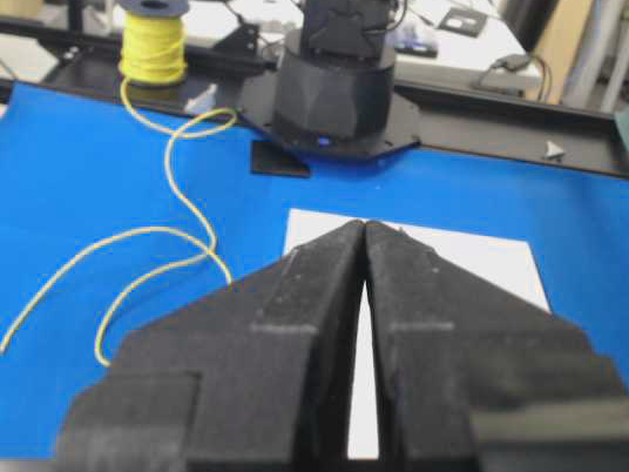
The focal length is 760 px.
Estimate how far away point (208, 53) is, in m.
0.849
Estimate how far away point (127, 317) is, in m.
0.500
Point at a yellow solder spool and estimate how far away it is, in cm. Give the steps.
Position in the image: (154, 38)
Endpoints: (123, 39), (185, 40)
Size in the image = √((185 − 123)² + (40 − 39)²) = 62 px
True size ≈ 6.1 cm
Depth = focal length × true size ÷ size in the image = 760 × 6.1 ÷ 62 = 74.8 cm
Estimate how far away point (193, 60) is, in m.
0.850
